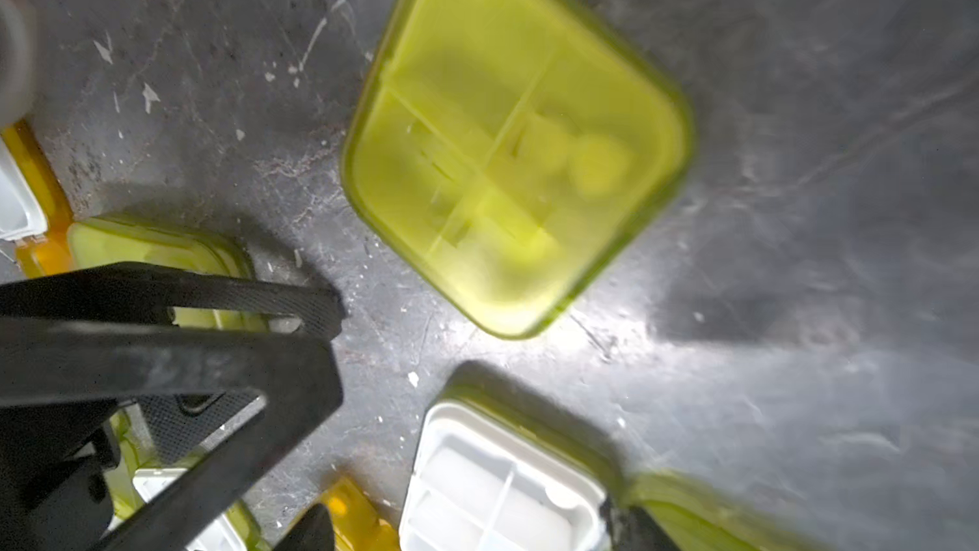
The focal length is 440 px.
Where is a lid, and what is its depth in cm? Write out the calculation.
Location: (520, 139)
Opposite edges: (384, 35), (620, 246)
Size in the image = √((620 − 384)² + (246 − 35)²) = 317 px
True size ≈ 7.1 cm
Depth = focal length × true size ÷ size in the image = 440 × 7.1 ÷ 317 = 9.9 cm
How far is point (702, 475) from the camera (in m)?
0.134
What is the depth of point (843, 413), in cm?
11.0
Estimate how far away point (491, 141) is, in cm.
10.5
